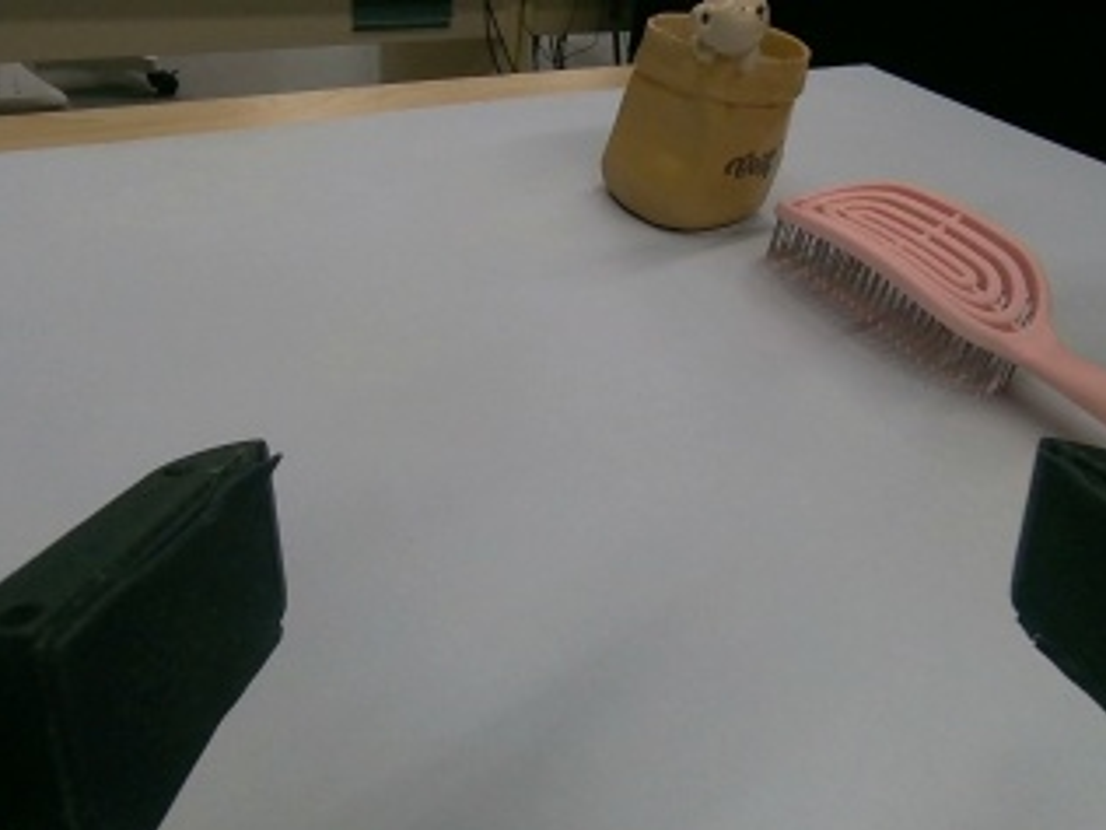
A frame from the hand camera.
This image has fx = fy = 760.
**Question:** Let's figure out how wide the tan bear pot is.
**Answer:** around 0.075 m

